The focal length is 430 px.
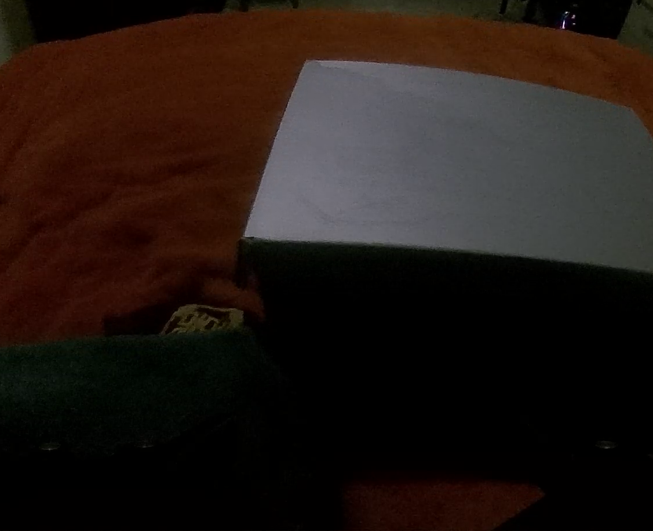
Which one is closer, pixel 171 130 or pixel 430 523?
pixel 430 523

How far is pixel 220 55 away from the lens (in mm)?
751

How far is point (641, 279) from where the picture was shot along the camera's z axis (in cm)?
23.1

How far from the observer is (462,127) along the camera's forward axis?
1.015ft

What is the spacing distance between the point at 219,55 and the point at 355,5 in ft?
6.430

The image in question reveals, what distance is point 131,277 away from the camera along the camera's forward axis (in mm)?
406

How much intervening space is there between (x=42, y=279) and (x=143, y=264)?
5.41 inches

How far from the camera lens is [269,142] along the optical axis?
0.542m

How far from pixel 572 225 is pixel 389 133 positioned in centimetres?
14.7

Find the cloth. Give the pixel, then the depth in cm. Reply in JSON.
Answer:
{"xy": [90, 158], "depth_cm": 56.0}

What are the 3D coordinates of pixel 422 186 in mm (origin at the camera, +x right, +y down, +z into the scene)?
(61, -52, 273)

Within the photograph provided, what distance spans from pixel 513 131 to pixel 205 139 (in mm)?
405

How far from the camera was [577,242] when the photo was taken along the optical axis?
24.3 centimetres

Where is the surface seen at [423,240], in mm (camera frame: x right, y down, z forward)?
(57, -15, 250)

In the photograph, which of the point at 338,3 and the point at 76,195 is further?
the point at 338,3

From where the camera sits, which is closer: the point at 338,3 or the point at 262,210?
the point at 262,210

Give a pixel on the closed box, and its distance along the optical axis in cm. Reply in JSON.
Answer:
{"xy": [455, 169], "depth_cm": 28.0}

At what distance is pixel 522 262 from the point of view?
0.789ft

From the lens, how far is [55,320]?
0.380 metres
